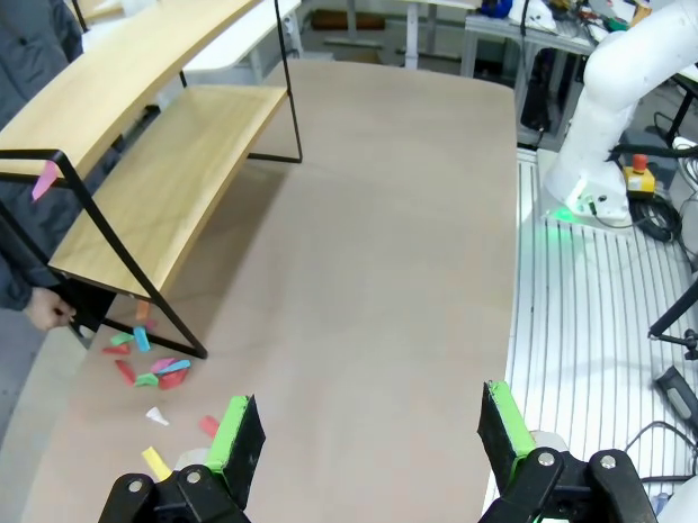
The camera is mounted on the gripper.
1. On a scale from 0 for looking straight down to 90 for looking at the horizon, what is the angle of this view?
35°
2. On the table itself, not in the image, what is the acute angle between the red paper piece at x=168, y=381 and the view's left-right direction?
24°
